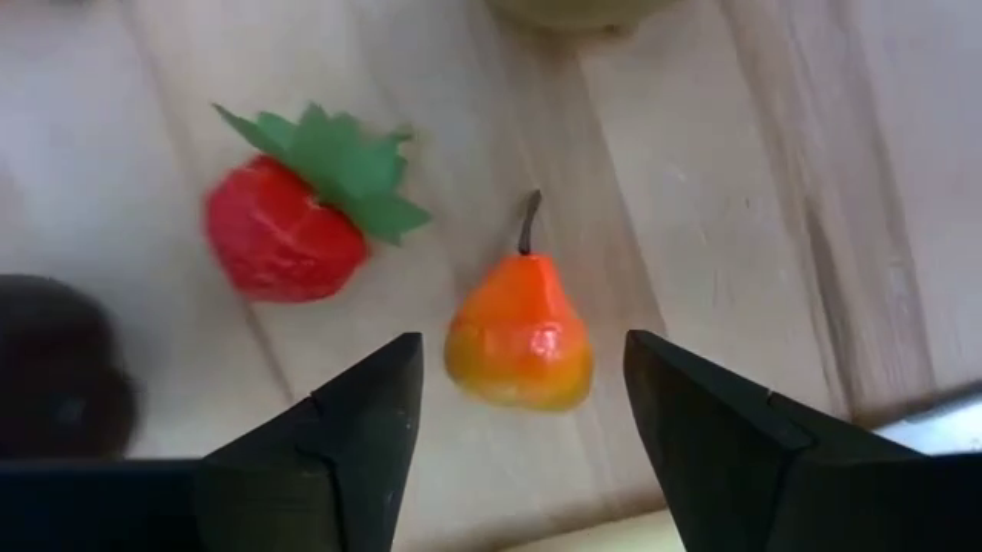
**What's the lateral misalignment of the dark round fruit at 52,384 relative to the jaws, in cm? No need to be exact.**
left by 10 cm

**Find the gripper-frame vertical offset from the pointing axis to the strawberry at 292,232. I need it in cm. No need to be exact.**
up by 3 cm

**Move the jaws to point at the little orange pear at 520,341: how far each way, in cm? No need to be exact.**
left by 0 cm, up by 1 cm

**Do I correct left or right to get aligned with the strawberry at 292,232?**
left

